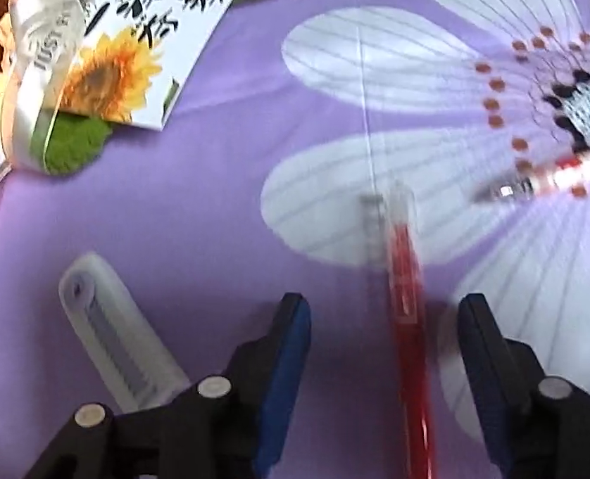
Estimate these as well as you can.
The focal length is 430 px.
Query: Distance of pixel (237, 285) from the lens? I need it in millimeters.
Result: The depth is 146 mm.
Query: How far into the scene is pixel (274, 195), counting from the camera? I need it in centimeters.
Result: It's about 15.4 cm away.
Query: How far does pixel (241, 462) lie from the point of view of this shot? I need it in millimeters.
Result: Somewhere near 73 mm.
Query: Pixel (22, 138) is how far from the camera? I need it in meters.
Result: 0.157 m.
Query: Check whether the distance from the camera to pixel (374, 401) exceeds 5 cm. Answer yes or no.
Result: Yes
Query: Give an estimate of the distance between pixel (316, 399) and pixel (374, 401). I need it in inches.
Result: Around 0.7 in.
